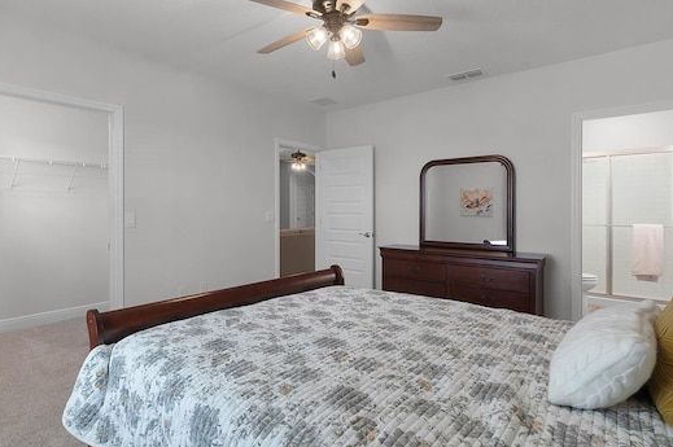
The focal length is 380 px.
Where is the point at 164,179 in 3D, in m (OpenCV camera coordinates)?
(-1.58, -0.41, 3.40)

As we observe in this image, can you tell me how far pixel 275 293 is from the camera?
2.45 metres

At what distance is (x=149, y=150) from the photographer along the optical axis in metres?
3.28

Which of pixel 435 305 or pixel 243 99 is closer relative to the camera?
pixel 435 305

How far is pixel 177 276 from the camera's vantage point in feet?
11.6

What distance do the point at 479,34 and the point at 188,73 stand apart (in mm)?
2597

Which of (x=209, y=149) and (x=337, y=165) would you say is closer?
(x=209, y=149)

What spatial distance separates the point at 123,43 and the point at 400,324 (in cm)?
298

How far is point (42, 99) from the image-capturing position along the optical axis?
264cm

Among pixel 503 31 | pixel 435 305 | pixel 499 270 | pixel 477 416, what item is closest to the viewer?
pixel 477 416

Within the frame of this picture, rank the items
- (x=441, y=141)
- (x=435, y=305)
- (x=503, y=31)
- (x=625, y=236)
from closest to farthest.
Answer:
(x=435, y=305)
(x=503, y=31)
(x=441, y=141)
(x=625, y=236)

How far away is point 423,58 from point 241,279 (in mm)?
2831

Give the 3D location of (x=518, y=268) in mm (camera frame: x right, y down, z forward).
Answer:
(1564, 385, 3465)

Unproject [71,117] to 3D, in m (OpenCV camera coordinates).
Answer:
(-3.03, -1.21, 4.14)

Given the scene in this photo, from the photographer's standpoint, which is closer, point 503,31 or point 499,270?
point 503,31

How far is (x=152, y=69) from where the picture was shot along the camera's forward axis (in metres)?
3.28

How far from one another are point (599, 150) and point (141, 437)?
606 cm

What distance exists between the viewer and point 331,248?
5.08 metres

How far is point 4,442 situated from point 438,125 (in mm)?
4352

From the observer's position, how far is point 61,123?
407 cm

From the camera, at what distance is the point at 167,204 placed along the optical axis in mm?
3438

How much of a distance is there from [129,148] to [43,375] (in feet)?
6.07

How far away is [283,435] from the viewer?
0.98 m
